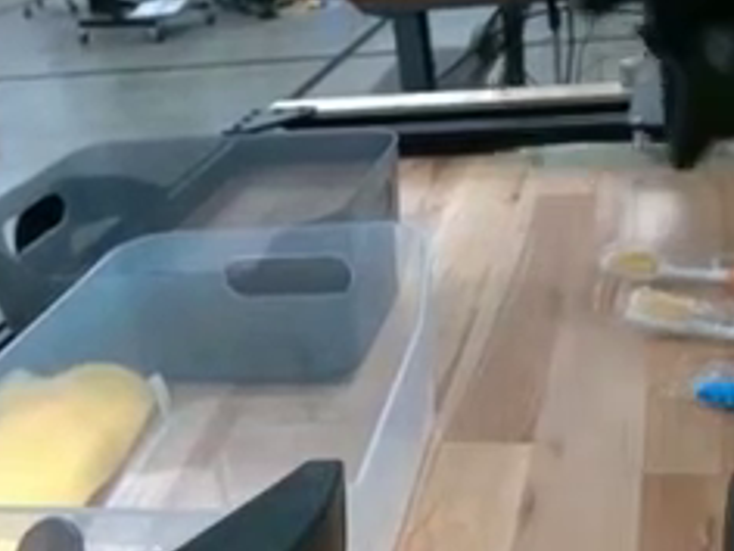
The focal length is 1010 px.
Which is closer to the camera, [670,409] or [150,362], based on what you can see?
[670,409]

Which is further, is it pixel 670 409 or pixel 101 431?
pixel 101 431

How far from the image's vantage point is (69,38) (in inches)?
205.82

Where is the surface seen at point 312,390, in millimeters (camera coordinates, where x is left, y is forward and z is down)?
(24, 472, 54)

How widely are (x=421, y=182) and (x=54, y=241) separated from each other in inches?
10.49

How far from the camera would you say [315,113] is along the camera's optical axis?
83.8 cm

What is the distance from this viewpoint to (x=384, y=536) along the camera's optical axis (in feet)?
1.150

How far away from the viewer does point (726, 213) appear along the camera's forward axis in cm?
59.3

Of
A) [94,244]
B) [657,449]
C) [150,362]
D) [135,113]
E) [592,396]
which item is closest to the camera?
[657,449]

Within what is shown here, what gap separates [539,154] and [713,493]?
0.426m

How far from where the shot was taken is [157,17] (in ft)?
16.160

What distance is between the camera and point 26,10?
5.372 meters

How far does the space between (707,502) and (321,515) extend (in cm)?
29.5

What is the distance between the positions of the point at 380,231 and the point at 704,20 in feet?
0.601

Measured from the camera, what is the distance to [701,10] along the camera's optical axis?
46.9cm

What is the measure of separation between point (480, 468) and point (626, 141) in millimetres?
416

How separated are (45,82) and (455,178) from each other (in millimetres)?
4221

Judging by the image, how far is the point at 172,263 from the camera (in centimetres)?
47.6

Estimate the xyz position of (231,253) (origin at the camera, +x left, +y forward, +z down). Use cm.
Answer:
(6.0, 47.0, -0.9)

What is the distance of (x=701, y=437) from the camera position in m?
0.388

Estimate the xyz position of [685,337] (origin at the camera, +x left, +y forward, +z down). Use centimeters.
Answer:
(-15.0, 46.1, 2.9)

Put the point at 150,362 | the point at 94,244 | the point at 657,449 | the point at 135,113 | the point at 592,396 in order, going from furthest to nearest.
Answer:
the point at 135,113 → the point at 94,244 → the point at 150,362 → the point at 592,396 → the point at 657,449

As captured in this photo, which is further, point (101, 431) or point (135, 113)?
point (135, 113)
